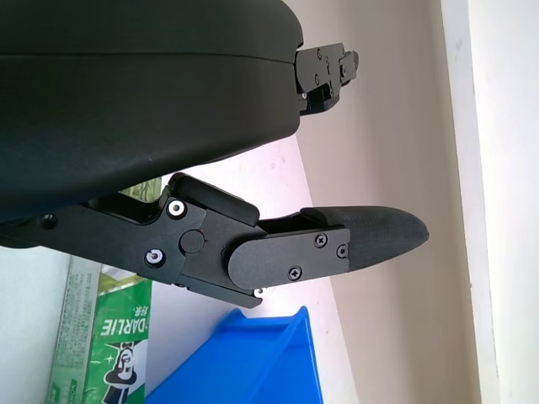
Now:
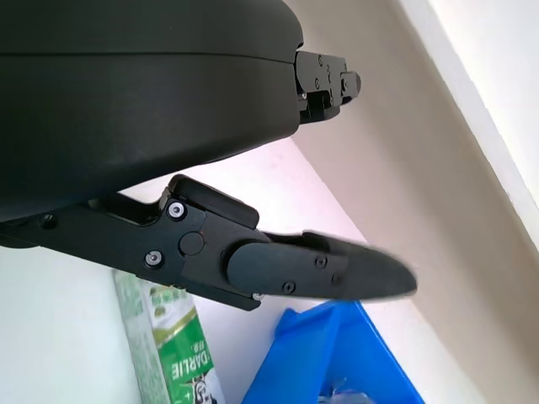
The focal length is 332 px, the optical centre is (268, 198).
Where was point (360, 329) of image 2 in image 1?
[302, 357]
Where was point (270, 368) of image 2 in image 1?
[200, 362]
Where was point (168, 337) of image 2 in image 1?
[113, 288]
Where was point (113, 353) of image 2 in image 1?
[45, 282]
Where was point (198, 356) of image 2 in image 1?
[136, 321]
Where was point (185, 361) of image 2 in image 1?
[121, 321]
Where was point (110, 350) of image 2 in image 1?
[43, 277]
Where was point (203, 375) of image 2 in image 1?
[133, 344]
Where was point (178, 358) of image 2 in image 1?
[115, 314]
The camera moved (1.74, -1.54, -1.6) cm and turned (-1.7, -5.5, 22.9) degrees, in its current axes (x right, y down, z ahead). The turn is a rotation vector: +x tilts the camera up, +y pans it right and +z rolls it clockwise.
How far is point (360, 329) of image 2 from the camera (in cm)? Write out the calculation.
Match in image 1: (302, 357)
Lens distortion: small
Without the rotation = (302, 357) rotated by (1.7, 5.5, -22.9) degrees = (391, 317)
Parallax in x = 391 - 360 = 31 px
Pixels from centre = 391 - 268 = 123 px
Depth = (focal length × move right - pixels from centre × move ahead) / parallax = (332 × 1.74 - 123 × (-1.6)) / 31 = (577.68 - (-196.8)) / 31 = 774.48 / 31 = 25.0 cm
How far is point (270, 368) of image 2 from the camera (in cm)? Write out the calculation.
Match in image 1: (200, 362)
Lens distortion: small
Without the rotation = (200, 362) rotated by (1.7, 5.5, -22.9) degrees = (298, 356)
Parallax in x = 298 - 270 = 28 px
Pixels from centre = 298 - 268 = 30 px
Depth = (focal length × move right - pixels from centre × move ahead) / parallax = (332 × 1.74 - 30 × (-1.6)) / 28 = (577.68 - (-48)) / 28 = 625.68 / 28 = 22.3 cm
